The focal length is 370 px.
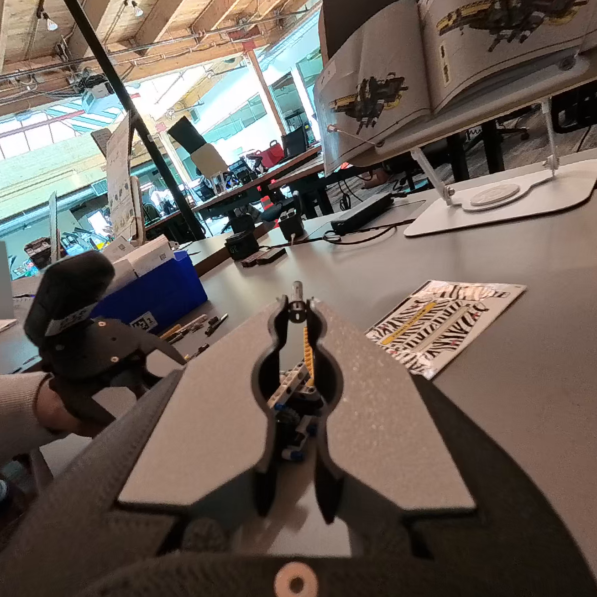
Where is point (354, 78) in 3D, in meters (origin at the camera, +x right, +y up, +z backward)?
(0.070, 0.267, -0.486)

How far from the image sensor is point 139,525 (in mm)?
58

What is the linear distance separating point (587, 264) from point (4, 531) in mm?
617

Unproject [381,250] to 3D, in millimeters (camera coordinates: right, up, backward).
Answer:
(124, 66, -558)

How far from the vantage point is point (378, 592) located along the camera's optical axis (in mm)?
46

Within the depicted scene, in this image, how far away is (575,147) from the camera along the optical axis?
9.511ft

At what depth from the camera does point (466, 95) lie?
16.30 inches

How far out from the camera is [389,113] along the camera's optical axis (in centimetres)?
45.5

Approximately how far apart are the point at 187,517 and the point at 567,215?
0.483 m

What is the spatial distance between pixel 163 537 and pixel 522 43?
469 millimetres

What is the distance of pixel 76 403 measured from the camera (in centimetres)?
27.3

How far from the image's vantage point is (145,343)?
1.100 ft

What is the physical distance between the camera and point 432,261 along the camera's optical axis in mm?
449

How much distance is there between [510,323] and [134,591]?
305 millimetres

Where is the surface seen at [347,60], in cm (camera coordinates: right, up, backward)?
(6.2, 29.1, -49.1)

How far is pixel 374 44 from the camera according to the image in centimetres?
45.6
